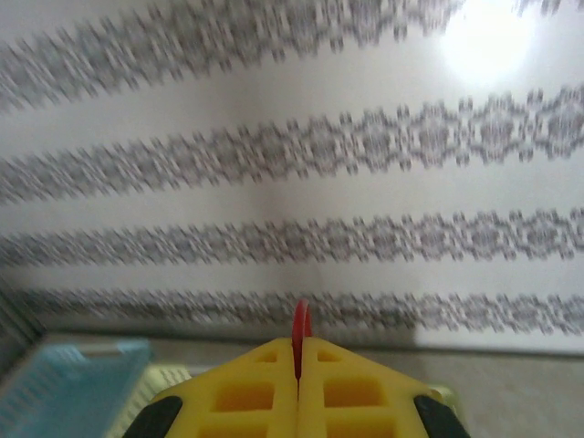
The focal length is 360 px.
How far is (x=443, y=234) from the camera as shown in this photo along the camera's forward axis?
439 mm

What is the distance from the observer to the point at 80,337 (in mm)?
725

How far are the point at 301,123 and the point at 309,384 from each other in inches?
14.15

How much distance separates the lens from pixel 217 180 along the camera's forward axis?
466 millimetres

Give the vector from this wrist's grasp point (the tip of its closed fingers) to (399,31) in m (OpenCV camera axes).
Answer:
(0.098, -0.211, 0.234)

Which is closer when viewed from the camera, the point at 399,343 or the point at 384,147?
the point at 384,147

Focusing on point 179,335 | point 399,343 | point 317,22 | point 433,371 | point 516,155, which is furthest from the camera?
point 179,335

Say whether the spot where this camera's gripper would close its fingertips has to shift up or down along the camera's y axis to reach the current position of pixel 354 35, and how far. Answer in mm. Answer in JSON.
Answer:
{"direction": "up", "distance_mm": 213}

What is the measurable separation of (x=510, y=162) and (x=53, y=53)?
52.4cm

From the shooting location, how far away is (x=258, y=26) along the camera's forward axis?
13.81 inches

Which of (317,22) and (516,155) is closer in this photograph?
(317,22)

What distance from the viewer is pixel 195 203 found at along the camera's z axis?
0.495 m

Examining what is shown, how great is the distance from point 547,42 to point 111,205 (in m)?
0.553

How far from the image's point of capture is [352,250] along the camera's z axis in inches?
19.08

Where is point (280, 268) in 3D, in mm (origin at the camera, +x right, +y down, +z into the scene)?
(-17, 68, 533)

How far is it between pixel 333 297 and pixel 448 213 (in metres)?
0.212

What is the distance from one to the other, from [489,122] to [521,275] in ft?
0.693

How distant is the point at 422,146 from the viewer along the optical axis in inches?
15.10

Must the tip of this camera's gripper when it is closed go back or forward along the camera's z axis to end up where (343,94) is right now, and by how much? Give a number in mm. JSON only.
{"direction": "forward", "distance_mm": 277}

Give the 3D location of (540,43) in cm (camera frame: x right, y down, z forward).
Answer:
(21.6, -15.6, 30.9)

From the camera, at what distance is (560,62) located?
313 millimetres

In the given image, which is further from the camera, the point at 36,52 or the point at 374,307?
the point at 374,307

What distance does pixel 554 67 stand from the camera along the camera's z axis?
31.6 cm

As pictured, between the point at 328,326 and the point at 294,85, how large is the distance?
1.242 ft

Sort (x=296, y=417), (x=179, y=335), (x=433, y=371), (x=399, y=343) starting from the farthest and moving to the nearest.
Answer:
(x=179, y=335) → (x=399, y=343) → (x=433, y=371) → (x=296, y=417)

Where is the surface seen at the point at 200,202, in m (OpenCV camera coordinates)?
(-0.126, -0.029, 0.493)

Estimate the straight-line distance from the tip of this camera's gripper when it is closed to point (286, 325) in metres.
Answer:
0.528
